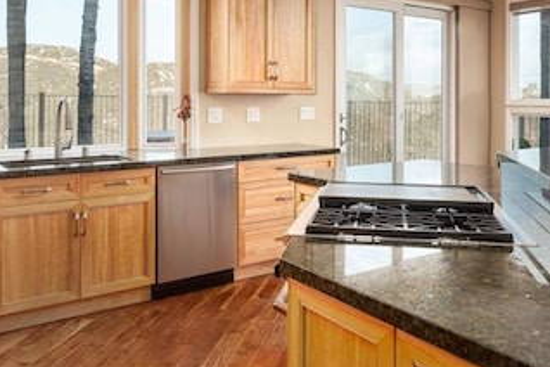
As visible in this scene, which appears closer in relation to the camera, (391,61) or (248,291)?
(248,291)

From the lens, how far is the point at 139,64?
422 centimetres

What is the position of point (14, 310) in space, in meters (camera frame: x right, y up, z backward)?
(-1.39, -0.68, -3.22)

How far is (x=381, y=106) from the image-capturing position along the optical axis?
5464 millimetres

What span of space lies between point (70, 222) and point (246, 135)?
169cm

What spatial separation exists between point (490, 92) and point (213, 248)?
3.87m

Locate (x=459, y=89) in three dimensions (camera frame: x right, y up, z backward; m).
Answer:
(1.95, 1.00, -6.02)

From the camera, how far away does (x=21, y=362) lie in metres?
2.89

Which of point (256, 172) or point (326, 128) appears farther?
point (326, 128)

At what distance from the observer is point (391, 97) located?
553 centimetres

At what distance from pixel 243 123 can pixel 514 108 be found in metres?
3.13

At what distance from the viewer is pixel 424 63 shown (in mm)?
5803

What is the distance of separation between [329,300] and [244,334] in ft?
6.59

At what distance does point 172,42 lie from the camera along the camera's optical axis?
14.2 feet

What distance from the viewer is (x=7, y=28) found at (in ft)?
12.4

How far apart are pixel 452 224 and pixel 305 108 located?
11.2 ft

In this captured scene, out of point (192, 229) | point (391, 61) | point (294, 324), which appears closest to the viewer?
point (294, 324)

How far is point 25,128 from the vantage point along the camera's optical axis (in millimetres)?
3891

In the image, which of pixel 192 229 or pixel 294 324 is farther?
pixel 192 229

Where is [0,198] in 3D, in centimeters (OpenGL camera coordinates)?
(-143, -7, -312)

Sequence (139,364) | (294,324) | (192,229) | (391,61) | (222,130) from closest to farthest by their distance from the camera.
1. (294,324)
2. (139,364)
3. (192,229)
4. (222,130)
5. (391,61)

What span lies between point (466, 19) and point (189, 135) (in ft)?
11.1

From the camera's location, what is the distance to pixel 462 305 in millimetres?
1028
